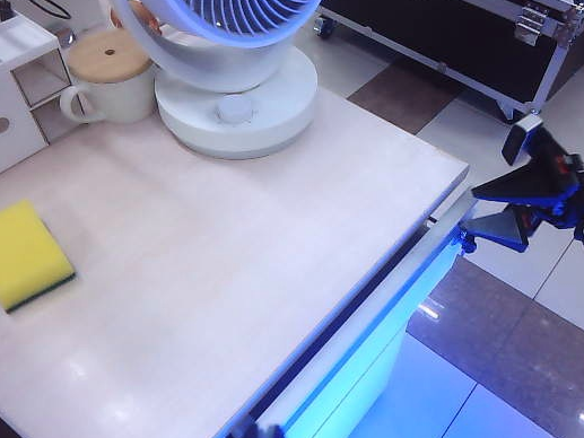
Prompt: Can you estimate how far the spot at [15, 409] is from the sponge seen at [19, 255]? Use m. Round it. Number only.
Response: 0.14

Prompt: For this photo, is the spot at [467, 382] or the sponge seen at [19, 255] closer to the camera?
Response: sponge seen at [19, 255]

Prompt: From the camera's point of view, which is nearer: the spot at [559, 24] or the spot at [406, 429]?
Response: spot at [406, 429]

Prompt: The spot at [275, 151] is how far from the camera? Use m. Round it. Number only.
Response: 0.64

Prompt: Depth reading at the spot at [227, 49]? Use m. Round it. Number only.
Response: 0.62

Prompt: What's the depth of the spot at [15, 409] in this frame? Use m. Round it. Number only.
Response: 0.44

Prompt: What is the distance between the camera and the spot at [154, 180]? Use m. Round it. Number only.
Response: 0.61

